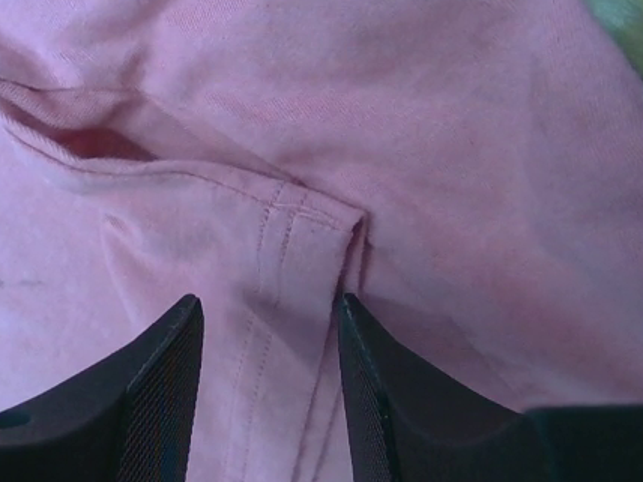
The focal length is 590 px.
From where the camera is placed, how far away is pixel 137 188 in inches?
5.71

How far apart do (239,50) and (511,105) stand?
0.206ft

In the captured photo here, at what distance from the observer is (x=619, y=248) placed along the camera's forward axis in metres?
0.12

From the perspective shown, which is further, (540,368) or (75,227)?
(75,227)

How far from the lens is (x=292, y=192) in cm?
14.2

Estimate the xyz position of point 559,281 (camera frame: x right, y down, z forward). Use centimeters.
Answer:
(5.2, 0.9, 13.3)

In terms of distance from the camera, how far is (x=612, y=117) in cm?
11.0

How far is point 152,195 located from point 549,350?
103mm

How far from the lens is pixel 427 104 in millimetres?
132

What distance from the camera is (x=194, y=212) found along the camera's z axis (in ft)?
0.49

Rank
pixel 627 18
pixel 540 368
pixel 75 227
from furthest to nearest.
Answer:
1. pixel 75 227
2. pixel 540 368
3. pixel 627 18

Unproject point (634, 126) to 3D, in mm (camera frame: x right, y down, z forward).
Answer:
(56, -21, 108)

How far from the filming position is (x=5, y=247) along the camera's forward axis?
0.19 metres

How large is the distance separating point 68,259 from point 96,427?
12.3 cm

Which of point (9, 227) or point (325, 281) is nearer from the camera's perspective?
point (325, 281)

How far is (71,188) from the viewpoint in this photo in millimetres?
143

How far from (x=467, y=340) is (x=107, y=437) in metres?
0.10

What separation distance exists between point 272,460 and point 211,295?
2.14 inches

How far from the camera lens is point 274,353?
0.16m

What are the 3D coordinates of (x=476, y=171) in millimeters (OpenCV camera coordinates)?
(35, -15, 133)

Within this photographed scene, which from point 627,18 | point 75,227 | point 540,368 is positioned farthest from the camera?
point 75,227
